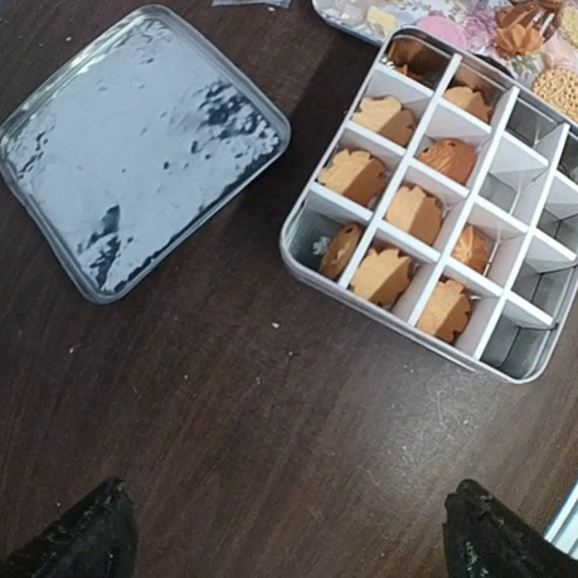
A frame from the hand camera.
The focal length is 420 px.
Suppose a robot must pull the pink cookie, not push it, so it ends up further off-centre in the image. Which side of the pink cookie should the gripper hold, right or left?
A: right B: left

A

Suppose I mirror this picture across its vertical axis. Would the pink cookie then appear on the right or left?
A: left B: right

A

